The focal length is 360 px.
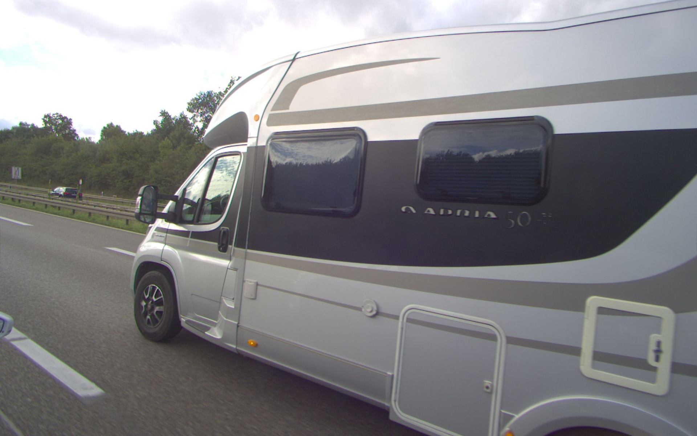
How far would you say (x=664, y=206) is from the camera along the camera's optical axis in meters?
1.66

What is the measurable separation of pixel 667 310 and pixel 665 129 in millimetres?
817

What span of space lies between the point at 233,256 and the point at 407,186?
1.75 metres

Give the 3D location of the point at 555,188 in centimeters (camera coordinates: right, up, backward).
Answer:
(111, 21, -194)

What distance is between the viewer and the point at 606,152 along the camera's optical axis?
183cm

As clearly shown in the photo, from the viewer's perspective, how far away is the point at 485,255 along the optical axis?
2.01 meters

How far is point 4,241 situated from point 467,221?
11.4 m

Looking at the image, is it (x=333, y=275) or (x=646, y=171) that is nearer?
(x=646, y=171)

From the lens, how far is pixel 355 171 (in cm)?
254

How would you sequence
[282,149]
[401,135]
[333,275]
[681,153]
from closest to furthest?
[681,153] → [401,135] → [333,275] → [282,149]

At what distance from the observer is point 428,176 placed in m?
2.30

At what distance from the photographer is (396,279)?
2.27m

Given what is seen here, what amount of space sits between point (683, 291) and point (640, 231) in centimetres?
30

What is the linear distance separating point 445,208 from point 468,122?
1.66ft

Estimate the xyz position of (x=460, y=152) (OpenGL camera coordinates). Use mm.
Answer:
(675, 445, -2193)

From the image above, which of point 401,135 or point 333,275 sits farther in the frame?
point 333,275

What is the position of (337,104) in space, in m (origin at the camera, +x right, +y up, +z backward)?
(-0.09, 0.86, -2.58)

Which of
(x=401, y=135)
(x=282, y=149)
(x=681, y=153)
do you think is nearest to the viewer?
(x=681, y=153)

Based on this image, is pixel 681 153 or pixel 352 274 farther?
pixel 352 274

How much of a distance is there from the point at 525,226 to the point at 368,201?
3.41 feet

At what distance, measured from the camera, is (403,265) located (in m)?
2.18

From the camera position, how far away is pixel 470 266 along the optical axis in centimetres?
205

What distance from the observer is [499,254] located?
196 centimetres
